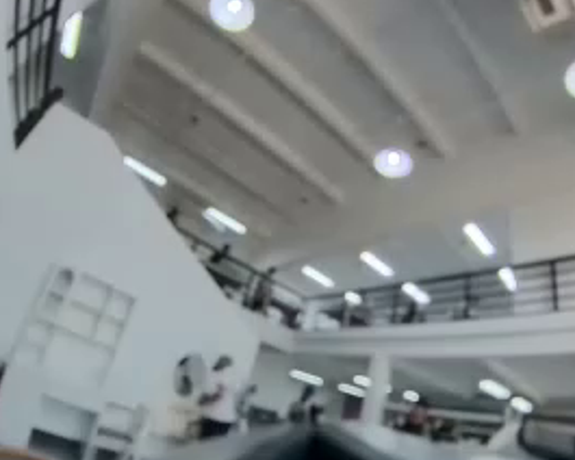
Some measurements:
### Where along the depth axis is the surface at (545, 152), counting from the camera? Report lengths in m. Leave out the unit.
4.229

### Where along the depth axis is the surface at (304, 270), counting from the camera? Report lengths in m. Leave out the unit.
10.042

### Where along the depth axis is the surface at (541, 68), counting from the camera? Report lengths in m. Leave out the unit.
3.743

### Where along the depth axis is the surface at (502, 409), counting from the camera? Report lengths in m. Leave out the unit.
6.129

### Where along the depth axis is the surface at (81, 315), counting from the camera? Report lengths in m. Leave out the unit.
3.120

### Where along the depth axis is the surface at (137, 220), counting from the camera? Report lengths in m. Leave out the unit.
3.866

